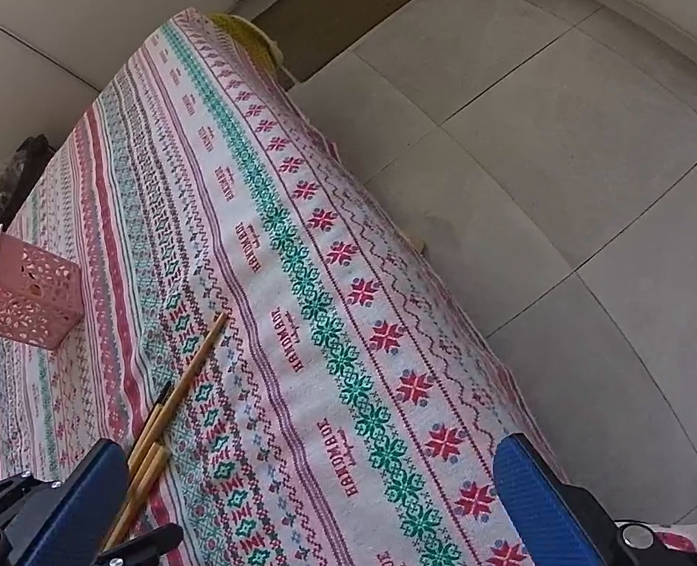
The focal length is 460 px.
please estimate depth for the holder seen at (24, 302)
0.330 m.
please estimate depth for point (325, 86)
0.808 m.
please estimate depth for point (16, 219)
0.579 m.
